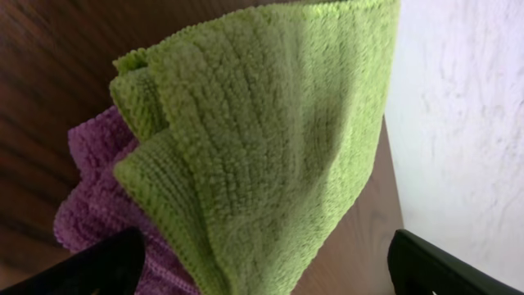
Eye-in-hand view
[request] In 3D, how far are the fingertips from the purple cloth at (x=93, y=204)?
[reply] ~60 mm.
